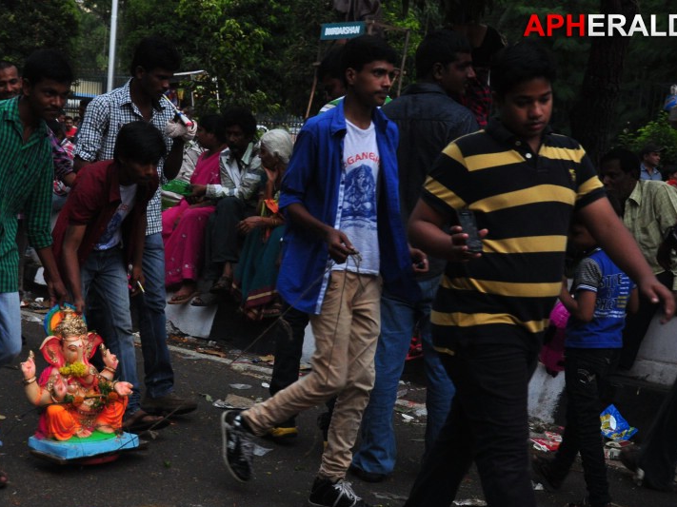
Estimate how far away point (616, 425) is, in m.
7.12
